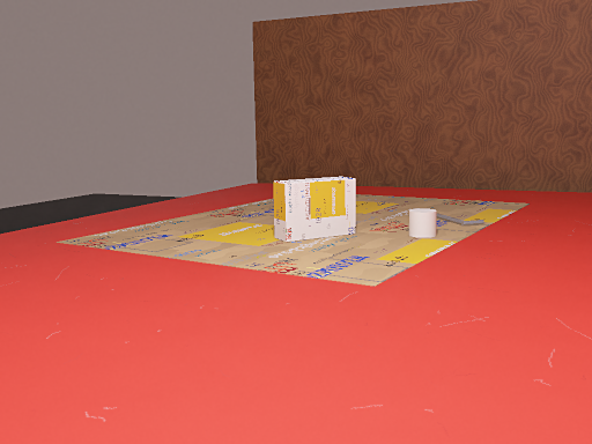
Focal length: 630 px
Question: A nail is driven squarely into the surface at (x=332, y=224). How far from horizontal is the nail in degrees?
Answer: 0

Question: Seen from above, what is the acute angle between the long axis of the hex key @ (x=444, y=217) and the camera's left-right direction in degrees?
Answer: 74

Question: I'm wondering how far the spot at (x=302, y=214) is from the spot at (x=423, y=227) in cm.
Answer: 11.9

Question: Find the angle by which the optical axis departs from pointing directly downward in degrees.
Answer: 81

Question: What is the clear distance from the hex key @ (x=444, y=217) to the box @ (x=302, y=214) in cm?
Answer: 12.5

